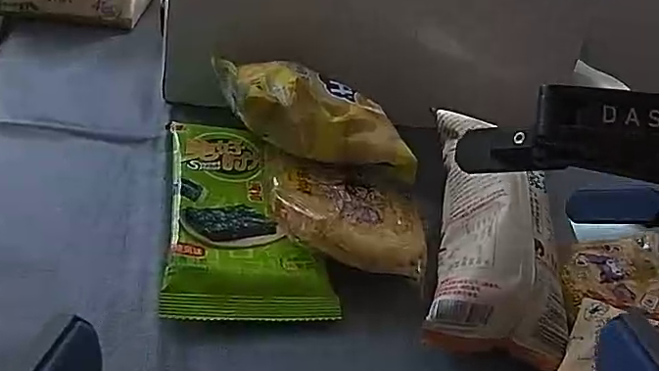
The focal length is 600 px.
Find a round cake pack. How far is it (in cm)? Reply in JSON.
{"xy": [351, 215], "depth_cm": 27.6}
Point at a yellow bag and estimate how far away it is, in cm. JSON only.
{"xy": [311, 117], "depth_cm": 29.1}
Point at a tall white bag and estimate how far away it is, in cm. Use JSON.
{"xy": [493, 240], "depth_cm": 25.7}
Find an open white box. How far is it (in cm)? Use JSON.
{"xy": [375, 15], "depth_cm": 36.0}
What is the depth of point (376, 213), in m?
0.28
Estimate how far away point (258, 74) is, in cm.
29.9
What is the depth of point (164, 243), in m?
0.28
